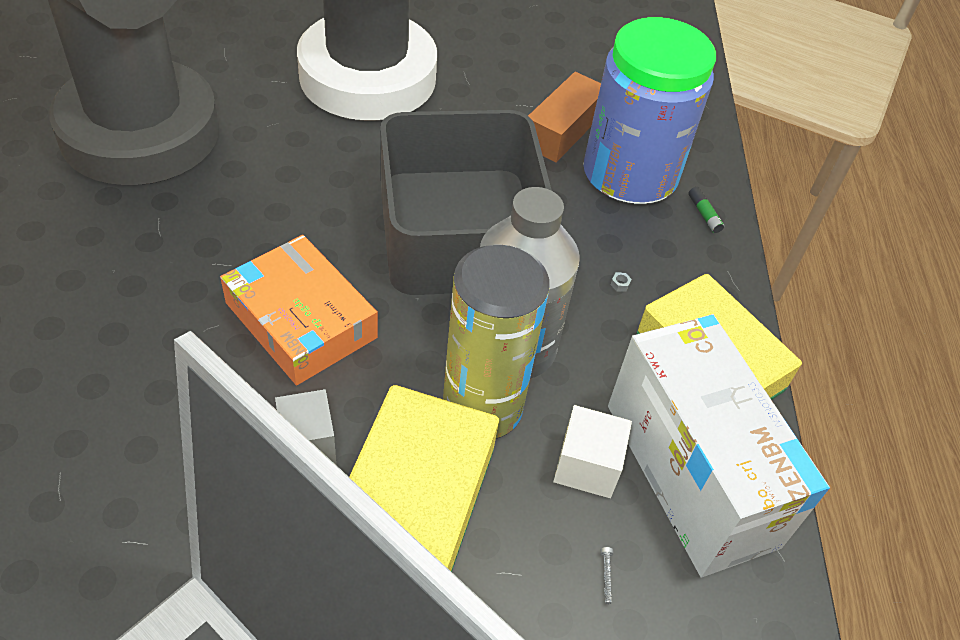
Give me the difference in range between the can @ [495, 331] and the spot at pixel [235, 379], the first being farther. approximately 13.3 centimetres
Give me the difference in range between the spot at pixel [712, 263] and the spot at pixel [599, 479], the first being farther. approximately 14.9 centimetres
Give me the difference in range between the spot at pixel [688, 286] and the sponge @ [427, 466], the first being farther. approximately 11.2 centimetres
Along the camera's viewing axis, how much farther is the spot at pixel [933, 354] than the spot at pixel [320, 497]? approximately 155.4 centimetres
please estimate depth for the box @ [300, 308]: approximately 60.3 centimetres
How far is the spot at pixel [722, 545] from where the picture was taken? approximately 50.4 centimetres
